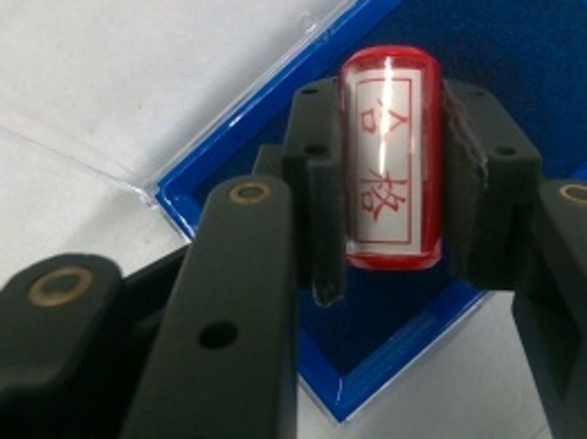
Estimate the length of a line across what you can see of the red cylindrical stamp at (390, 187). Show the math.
True size ≈ 4.7 cm
Endpoints: (390, 46), (390, 269)
Size in the image = 269 - 46 = 223 px
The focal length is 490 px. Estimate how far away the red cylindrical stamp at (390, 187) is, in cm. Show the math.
Depth = focal length · true size / size in the image = 490 · 4.7 / 223 = 10.3 cm
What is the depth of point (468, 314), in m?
0.142
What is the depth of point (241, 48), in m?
0.156
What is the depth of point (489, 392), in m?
0.139
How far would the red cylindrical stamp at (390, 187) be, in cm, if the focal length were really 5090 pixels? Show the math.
Depth = focal length · true size / size in the image = 5090 · 4.7 / 223 = 107.3 cm
